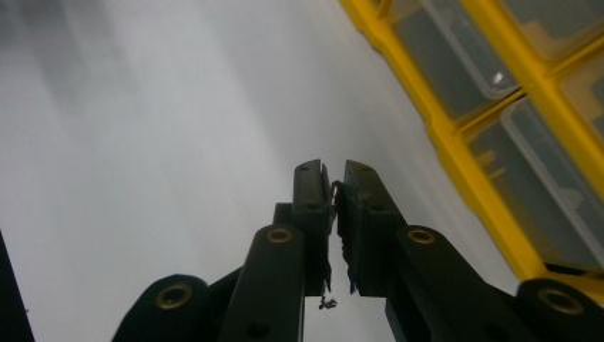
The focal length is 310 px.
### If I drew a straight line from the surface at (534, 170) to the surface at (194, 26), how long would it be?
30.2 centimetres

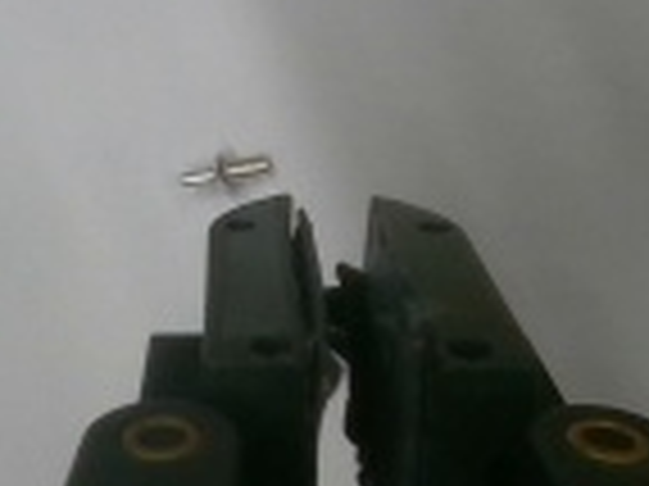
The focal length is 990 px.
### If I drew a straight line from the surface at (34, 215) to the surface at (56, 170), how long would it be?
1.1 centimetres

